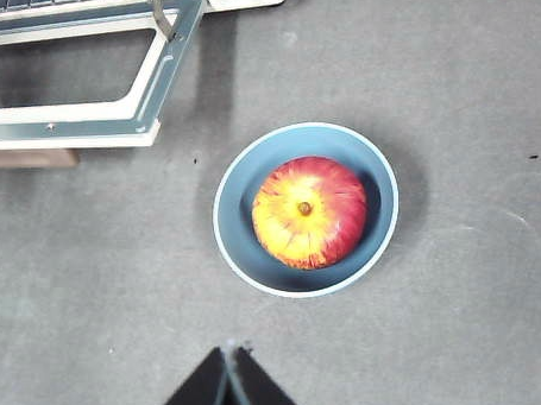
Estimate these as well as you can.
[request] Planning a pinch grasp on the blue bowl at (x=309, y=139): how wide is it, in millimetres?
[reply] The blue bowl at (x=309, y=139): about 120 millimeters.
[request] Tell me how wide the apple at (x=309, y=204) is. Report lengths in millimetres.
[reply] Something like 72 millimeters.
